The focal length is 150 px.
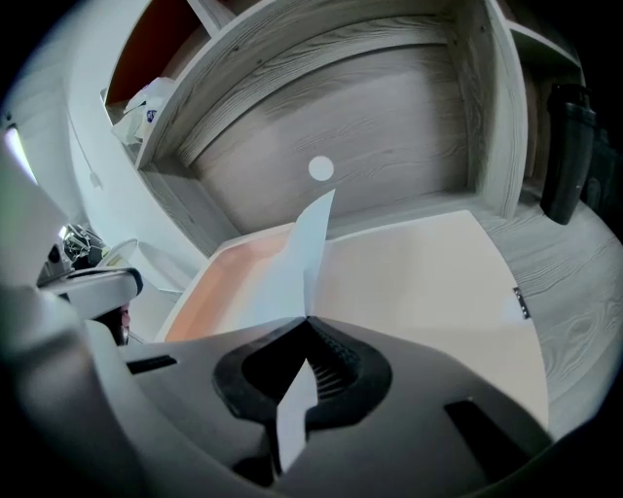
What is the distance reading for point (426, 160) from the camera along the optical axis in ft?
0.690

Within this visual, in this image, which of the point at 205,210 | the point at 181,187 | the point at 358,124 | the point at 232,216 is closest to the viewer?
the point at 358,124

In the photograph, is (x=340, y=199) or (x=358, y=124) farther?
(x=340, y=199)

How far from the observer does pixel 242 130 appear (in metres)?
0.233

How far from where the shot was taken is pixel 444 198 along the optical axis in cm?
22.1

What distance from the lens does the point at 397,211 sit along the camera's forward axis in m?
0.255

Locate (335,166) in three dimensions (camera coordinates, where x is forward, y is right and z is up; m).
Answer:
(0.262, 0.049, 0.153)

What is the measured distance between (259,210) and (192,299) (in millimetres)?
256

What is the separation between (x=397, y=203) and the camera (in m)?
0.273

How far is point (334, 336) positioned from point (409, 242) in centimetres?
18.1

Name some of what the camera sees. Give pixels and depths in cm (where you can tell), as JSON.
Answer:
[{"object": "black bottle", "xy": [569, 146]}, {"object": "sheet", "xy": [310, 258]}, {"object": "tray", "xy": [418, 283], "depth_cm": 15.0}]

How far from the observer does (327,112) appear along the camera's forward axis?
197mm

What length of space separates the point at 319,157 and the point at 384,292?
254 millimetres

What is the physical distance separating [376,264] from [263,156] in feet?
0.957

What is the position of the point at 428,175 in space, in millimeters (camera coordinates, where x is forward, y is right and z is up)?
(226, 233, 138)

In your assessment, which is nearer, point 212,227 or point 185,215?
point 185,215

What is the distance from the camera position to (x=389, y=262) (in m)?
0.188

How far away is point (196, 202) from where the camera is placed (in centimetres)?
31.5
